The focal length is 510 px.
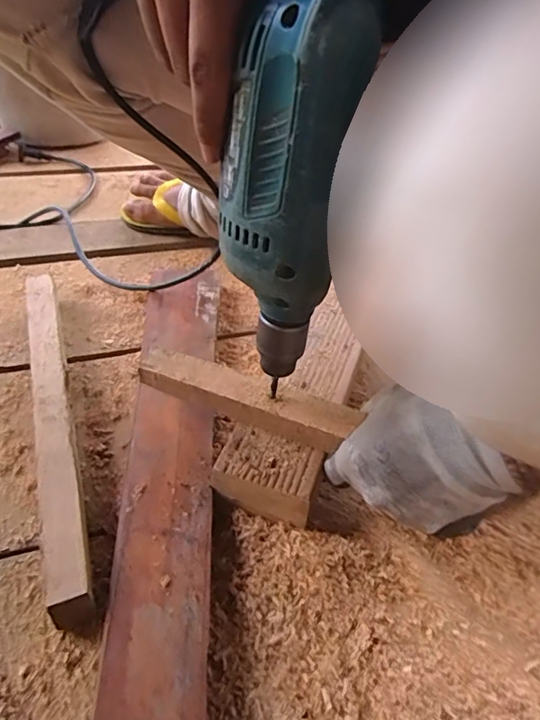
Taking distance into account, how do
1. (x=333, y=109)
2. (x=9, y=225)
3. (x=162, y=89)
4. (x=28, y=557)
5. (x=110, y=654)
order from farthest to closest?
1. (x=9, y=225)
2. (x=162, y=89)
3. (x=28, y=557)
4. (x=110, y=654)
5. (x=333, y=109)

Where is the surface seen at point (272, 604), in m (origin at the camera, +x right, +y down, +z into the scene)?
(0.002, 0.152, 0.316)

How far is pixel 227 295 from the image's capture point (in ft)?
1.929

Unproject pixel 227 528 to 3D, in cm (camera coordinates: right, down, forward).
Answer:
(-2.9, 11.6, 35.1)

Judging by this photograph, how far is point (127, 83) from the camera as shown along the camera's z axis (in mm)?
379

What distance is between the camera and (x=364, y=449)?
0.316m

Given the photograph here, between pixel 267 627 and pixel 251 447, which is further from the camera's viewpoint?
pixel 251 447

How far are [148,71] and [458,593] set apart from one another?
1.394 feet

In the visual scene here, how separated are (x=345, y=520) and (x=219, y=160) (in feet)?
0.842

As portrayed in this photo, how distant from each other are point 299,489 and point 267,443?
0.044 m

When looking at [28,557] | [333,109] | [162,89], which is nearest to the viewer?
[333,109]

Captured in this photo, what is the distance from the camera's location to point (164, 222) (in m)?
0.668

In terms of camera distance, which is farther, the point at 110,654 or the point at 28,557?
the point at 28,557

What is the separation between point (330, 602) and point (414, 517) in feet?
0.247

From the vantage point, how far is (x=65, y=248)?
0.653m

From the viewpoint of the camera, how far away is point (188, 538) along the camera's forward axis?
0.328 meters

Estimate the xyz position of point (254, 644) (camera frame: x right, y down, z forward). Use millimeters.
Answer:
(-9, 168, 301)

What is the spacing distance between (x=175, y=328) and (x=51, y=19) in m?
0.256

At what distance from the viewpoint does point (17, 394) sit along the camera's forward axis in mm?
449

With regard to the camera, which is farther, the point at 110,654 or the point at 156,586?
the point at 156,586

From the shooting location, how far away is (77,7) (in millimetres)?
338

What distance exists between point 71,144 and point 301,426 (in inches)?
31.56

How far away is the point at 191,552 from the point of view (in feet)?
1.051
